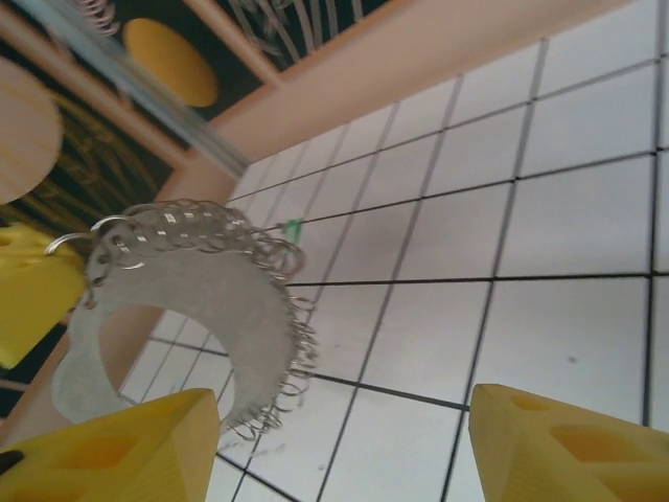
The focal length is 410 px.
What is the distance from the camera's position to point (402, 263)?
15.63 inches

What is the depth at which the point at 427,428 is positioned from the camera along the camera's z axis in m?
0.287

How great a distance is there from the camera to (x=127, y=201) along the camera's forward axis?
769mm

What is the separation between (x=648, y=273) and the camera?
24.7cm

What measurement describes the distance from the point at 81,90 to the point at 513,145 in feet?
2.410

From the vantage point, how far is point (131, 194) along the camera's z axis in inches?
30.48

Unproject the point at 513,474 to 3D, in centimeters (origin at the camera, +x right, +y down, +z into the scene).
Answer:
(3.1, 3.8, 7.1)

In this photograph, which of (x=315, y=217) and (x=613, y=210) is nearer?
(x=613, y=210)

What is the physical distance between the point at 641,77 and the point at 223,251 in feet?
1.184

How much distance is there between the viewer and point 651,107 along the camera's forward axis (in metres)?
0.308

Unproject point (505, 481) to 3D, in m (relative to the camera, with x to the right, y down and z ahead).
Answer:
(0.031, 0.041, 0.075)

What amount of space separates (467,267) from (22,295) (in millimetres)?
297

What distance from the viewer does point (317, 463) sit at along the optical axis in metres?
0.332

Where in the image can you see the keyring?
[200, 298]

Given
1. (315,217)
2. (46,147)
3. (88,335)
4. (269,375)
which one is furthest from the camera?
(46,147)

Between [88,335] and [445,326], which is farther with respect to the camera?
[445,326]

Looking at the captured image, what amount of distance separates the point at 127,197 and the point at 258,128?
11.01 inches

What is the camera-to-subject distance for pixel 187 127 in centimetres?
83.9
